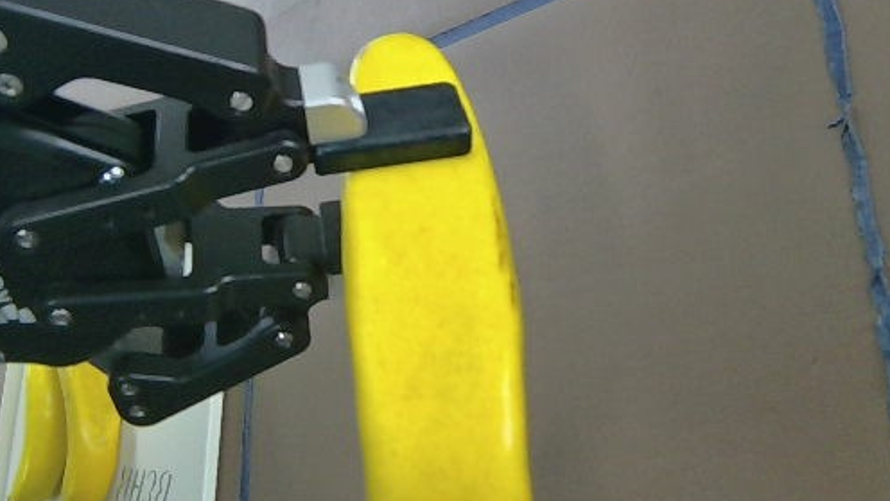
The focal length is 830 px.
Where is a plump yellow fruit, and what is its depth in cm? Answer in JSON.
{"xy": [92, 417], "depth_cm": 65.8}
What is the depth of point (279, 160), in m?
0.219
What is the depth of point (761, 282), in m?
0.340
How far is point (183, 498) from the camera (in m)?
0.590
